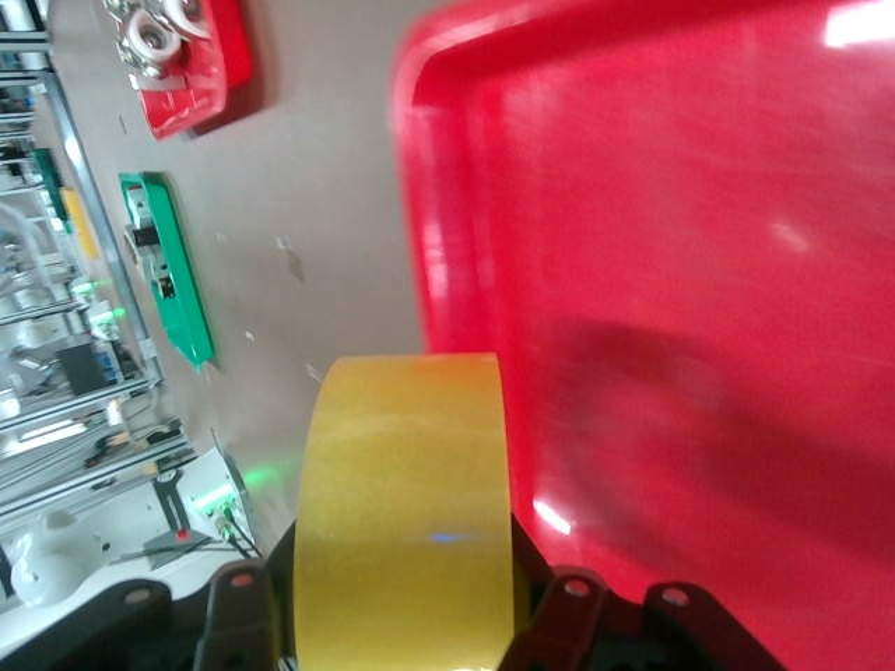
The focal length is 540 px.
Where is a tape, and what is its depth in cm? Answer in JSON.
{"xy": [406, 545], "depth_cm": 12.2}
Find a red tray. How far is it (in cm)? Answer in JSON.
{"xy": [648, 182], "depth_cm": 18.6}
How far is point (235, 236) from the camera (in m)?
0.607
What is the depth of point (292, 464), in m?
0.724
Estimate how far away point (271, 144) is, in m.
0.441
